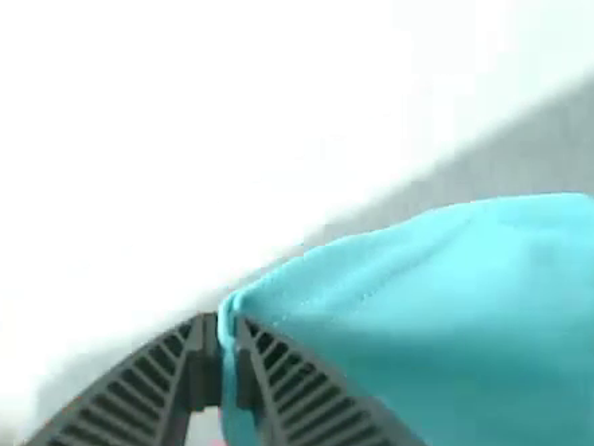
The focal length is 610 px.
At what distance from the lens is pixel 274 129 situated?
509 millimetres

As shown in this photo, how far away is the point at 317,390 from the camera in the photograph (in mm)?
102

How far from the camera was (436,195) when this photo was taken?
0.508 metres

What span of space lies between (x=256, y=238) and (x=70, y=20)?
9.97 inches

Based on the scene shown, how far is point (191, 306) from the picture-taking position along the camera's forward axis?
62.1 centimetres

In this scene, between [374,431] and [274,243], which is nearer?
[374,431]

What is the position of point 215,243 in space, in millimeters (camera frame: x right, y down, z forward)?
(-79, 20, 584)

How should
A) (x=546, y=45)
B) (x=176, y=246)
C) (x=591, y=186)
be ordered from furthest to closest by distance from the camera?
(x=176, y=246)
(x=546, y=45)
(x=591, y=186)

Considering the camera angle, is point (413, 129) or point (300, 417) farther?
point (413, 129)

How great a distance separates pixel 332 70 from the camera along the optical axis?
479mm

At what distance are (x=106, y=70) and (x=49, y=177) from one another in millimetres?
121

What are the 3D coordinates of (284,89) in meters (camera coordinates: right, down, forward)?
(-0.010, -0.107, 0.486)

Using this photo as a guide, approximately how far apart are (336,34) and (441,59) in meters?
0.085

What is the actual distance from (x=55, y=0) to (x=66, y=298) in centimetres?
31.2

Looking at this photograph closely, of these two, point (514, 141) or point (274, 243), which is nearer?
point (514, 141)

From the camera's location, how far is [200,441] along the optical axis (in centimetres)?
47.8

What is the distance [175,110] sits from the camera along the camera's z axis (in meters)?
0.489

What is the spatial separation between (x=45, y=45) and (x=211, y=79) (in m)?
0.127

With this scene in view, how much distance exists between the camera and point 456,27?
0.463 metres

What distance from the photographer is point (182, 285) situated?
0.616 meters

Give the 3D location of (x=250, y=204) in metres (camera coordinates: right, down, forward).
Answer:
(-0.043, -0.017, 0.558)

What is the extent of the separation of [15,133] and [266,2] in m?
0.234

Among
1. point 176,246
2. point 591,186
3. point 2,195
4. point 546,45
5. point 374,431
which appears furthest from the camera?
point 176,246
